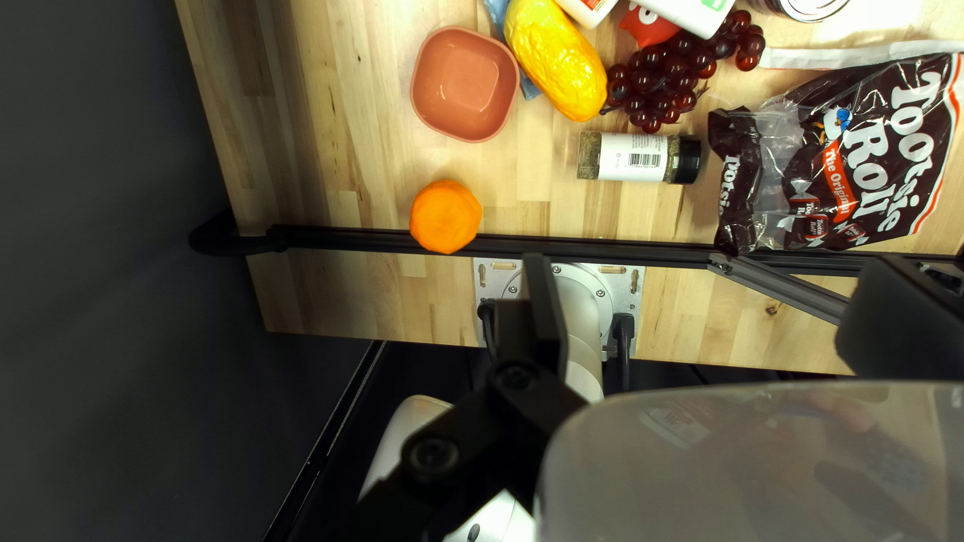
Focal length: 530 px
How wide does the hand have to open to take the spice jar at [620, 157]? Roughly is fine. -> 4 cm
What's the camera depth reading for the spice jar at [620, 157]? Roughly is fine. -> 47 cm
please estimate depth for the pink bowl at [467, 68]
Roughly is fine. -> 49 cm
Could you tell me the width of the pink bowl at [467, 68]? Roughly is fine. -> 10 cm
Judging by the image, how wide do you think the orange at [447, 210] is? Roughly is fine. -> 7 cm
From end to end, how long is the spice jar at [620, 157]? Roughly is fine. -> 11 cm
